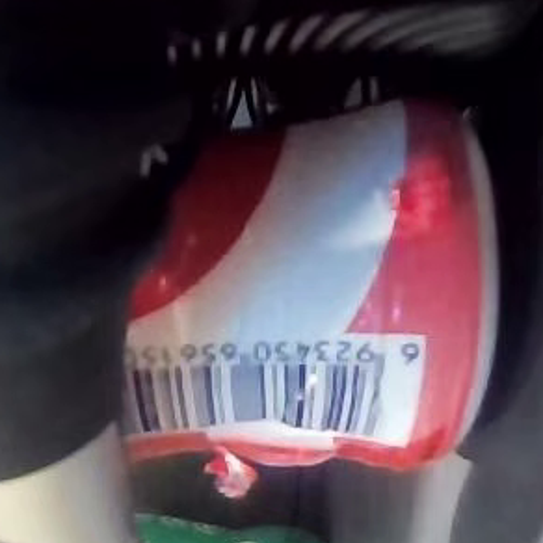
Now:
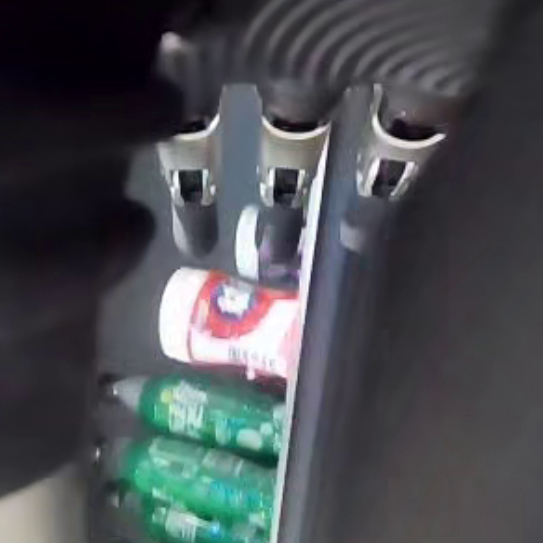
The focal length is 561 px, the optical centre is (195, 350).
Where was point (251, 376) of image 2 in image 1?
[248, 466]
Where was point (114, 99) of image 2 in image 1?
on the gripper
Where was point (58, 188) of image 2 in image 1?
on the gripper
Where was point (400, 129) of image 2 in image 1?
on the gripper
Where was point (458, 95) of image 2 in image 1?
on the gripper
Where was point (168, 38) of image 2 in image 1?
on the gripper
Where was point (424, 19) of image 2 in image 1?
on the gripper
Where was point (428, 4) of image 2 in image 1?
on the gripper
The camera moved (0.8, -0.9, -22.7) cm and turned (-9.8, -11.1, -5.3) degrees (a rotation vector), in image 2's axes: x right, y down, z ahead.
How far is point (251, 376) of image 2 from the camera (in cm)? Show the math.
Same point in image 1: (248, 466)
Lens distortion: small
With the camera's turn undone = (248, 466) rotated by (9.8, 11.1, 5.3) degrees = (352, 380)
Parallax in x = 352 − 251 = 101 px
Pixels from centre = 352 − 195 = 157 px
Depth = (focal length × move right − pixels from centre × move ahead) / parallax = (561 × 0.8 − 157 × (-22.7)) / 101 = (448.8 − (-3563.9)) / 101 = 4012.7 / 101 = 39.7 cm
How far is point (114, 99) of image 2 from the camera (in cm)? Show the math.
Same point in image 1: it moves with the camera, so can't triangulate
Depth by eye ≈ 5.3 cm
